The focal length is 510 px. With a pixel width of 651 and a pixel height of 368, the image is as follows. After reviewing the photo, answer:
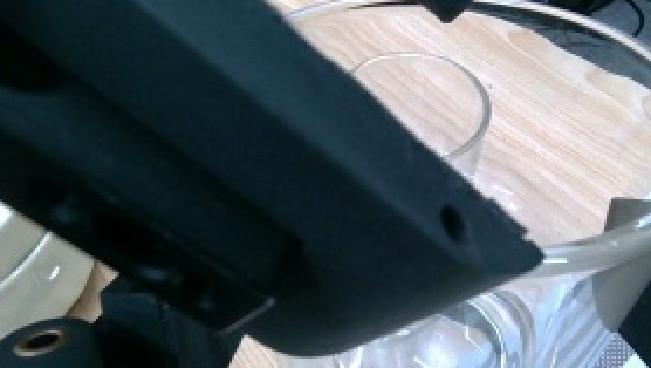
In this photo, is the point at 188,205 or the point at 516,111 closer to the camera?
the point at 188,205

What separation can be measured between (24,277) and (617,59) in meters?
0.224

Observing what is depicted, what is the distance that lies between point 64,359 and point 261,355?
0.610ft

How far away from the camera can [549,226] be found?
9.7cm

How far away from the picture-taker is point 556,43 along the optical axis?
0.279 feet

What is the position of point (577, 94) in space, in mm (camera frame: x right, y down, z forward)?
(44, -16, 85)

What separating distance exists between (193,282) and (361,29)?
6.0 centimetres

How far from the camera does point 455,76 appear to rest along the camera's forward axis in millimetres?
97

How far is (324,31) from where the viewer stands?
0.089 m

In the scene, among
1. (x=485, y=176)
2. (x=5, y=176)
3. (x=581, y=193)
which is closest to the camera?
(x=5, y=176)

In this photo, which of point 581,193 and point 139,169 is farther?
point 581,193

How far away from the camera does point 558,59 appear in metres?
0.086

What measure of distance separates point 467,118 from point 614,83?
0.098 feet

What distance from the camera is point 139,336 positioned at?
2.75 inches

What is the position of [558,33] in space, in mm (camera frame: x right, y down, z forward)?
(40, -26, 84)

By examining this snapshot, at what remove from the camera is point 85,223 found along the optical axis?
45 mm

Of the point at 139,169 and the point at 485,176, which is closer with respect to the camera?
the point at 139,169

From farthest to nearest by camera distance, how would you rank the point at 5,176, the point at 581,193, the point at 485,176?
the point at 485,176, the point at 581,193, the point at 5,176

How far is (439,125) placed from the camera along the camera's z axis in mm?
105

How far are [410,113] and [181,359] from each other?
0.062m

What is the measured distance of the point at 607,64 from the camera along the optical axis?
0.255ft

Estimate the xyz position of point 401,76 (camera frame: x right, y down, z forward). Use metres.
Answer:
(0.015, -0.021, 0.099)
